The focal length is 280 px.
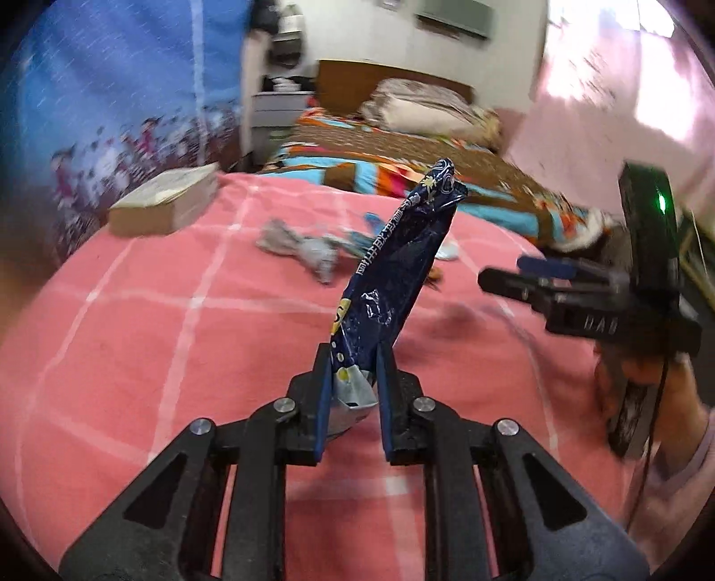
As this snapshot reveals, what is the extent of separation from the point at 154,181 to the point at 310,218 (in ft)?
0.69

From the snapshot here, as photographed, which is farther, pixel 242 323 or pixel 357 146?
pixel 357 146

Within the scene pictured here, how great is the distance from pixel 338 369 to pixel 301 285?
0.09 m

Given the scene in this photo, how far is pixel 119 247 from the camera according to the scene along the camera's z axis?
0.622ft

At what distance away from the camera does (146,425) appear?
92 millimetres

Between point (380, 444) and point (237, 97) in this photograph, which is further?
point (237, 97)

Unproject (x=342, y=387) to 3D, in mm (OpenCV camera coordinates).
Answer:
(-4, 39, 99)

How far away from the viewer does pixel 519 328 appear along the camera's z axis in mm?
171

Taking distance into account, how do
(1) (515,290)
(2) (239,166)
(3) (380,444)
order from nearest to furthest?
(3) (380,444) → (1) (515,290) → (2) (239,166)

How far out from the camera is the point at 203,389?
0.382 feet

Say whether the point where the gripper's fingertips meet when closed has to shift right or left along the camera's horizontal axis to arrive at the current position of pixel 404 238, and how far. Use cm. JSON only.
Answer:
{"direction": "right", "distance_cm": 2.3}

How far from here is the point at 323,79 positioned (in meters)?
1.83

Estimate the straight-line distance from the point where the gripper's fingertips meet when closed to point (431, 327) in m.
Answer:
0.06

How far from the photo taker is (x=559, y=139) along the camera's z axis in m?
1.07

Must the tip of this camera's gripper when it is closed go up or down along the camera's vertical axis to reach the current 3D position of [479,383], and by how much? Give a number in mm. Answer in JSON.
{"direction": "down", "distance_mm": 20}

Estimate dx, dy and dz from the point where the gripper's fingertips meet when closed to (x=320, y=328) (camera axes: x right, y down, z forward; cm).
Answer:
(-1.8, -1.0, 2.3)

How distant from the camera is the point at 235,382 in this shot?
124 millimetres

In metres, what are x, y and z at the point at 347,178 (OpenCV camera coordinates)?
(-0.010, -0.224, 0.544)

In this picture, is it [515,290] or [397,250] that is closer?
[397,250]

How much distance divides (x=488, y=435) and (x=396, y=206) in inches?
11.25

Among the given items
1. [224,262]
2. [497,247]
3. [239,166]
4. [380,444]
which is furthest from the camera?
[239,166]

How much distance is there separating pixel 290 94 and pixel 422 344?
213.8cm

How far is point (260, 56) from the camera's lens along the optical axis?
1506 mm

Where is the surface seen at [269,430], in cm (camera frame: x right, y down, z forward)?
(-2.2, 3.8, 6.3)

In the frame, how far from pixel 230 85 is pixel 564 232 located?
5.314ft

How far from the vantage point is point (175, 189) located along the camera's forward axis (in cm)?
22.5
